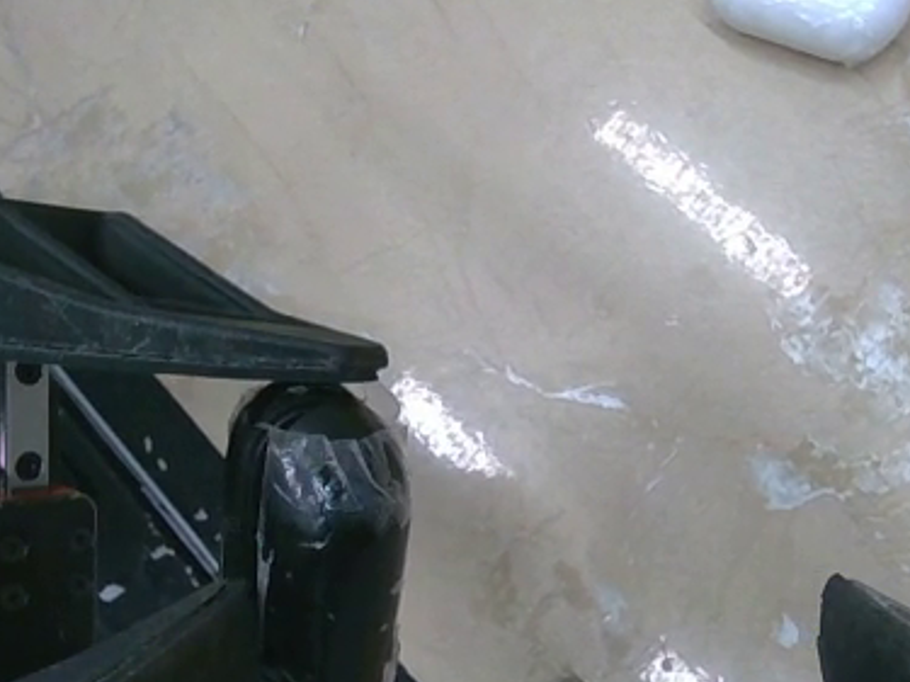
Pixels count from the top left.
The straight-line distance between the gripper tips and the case is 1.4 inches.
